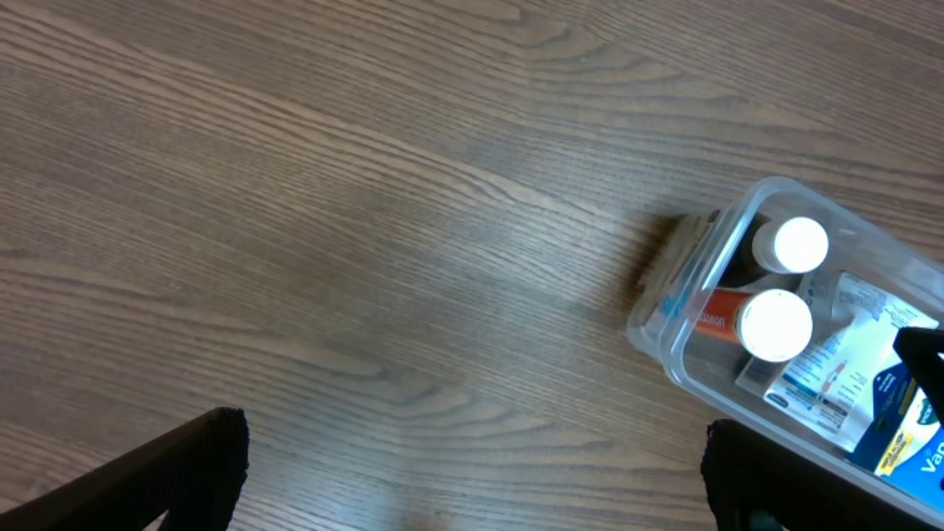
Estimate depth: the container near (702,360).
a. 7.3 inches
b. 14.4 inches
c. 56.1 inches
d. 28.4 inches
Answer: b
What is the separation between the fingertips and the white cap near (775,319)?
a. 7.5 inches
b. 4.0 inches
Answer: a
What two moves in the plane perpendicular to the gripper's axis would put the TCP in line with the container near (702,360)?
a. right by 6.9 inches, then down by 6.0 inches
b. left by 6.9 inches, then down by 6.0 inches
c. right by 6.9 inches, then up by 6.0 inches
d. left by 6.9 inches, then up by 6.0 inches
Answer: a
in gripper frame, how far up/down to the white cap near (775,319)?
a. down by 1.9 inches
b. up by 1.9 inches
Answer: a
